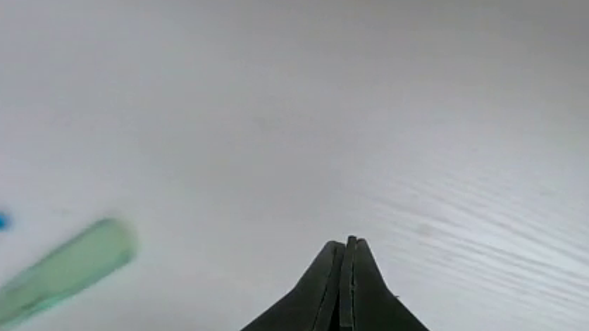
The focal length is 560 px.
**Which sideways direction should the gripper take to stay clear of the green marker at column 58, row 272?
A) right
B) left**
A

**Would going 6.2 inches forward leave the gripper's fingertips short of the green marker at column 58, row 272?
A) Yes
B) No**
B

